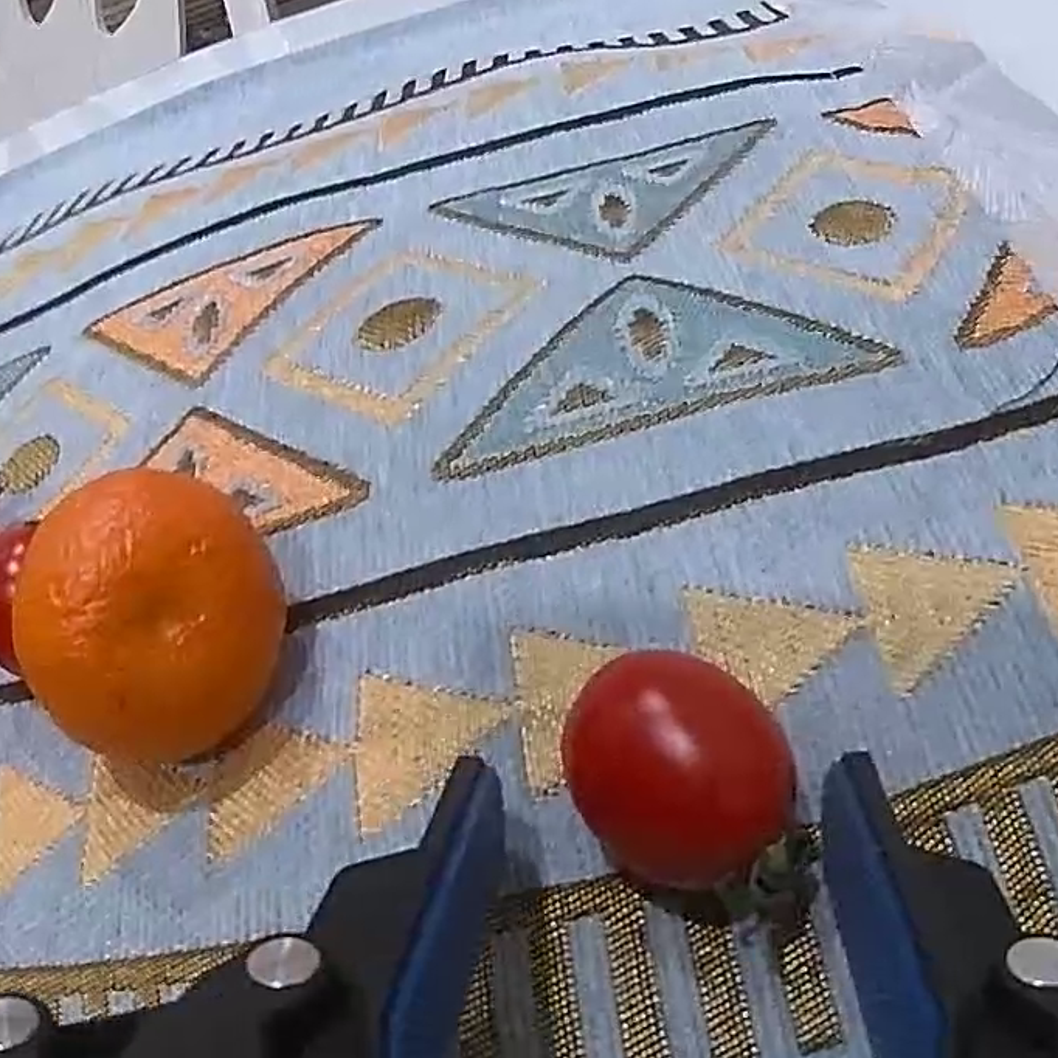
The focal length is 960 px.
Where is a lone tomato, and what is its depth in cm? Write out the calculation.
Position in the image: (677, 768)
Opposite edges: (586, 681), (761, 855)
Apparent size = √((761 − 586)² + (855 − 681)²) = 247 px
True size ≈ 3.0 cm
Distance from the camera = focal length × true size / apparent size = 960 × 3.0 / 247 = 11.7 cm
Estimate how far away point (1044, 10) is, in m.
0.301
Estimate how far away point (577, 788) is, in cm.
11.3
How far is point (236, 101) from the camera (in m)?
0.326
